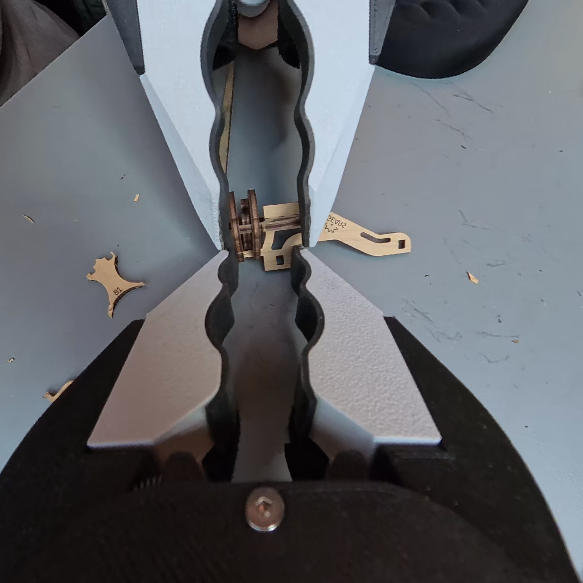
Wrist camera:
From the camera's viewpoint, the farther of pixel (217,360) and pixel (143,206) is pixel (143,206).
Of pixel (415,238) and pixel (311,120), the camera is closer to pixel (311,120).
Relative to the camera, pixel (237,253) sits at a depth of 13.7 cm.
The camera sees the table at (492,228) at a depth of 16.5 cm.
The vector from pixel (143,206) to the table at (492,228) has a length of 17.2 cm.
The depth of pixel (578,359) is 15.1 cm.
